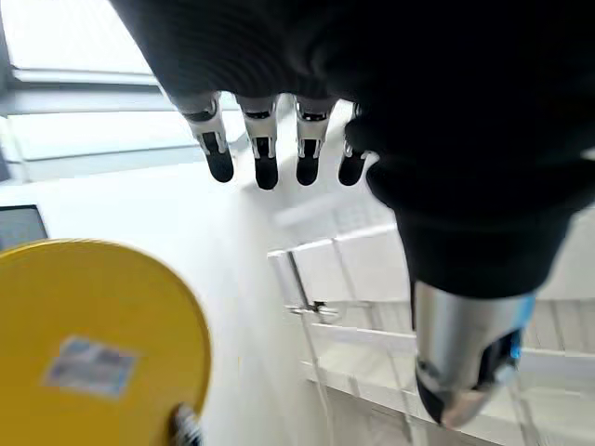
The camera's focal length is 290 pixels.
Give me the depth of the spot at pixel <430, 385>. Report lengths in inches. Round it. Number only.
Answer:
3
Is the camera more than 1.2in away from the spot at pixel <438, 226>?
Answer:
Yes.
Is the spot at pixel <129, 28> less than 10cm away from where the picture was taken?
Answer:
Yes.
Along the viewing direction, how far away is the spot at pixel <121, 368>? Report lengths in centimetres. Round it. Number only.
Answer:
25
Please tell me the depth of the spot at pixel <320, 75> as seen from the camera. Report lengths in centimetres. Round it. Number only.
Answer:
6
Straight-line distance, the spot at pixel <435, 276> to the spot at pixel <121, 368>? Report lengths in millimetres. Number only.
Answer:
280
